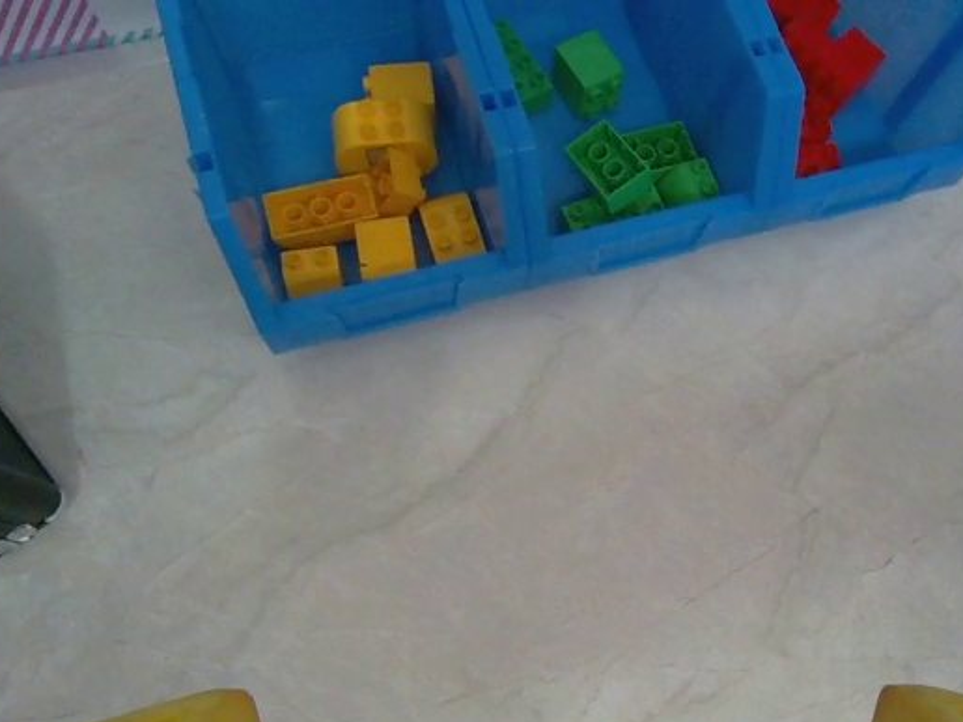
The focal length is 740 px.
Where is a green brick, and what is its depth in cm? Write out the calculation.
Location: (588, 69)
Edges: (568, 41), (610, 109)
Apparent size = √((610 − 568)² + (109 − 41)²) = 80 px
Actual size ≈ 5.0 cm
Distance = focal length × actual size ÷ apparent size = 740 × 5.0 ÷ 80 = 46.2 cm
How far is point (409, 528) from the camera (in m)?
0.426
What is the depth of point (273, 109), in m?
0.482
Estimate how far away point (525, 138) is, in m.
0.369
